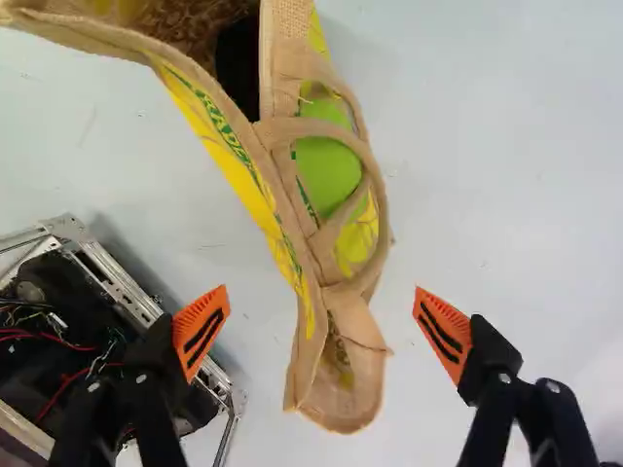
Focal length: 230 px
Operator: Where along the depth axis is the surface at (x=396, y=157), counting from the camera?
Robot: 43.8cm.
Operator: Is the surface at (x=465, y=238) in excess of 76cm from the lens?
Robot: No.
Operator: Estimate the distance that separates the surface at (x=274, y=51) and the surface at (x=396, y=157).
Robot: 34.7cm.
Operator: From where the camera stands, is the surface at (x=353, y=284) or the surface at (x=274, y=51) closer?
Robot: The surface at (x=274, y=51).
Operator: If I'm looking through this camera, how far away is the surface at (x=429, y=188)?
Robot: 45.8cm.
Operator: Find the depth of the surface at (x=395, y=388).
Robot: 66.0cm.
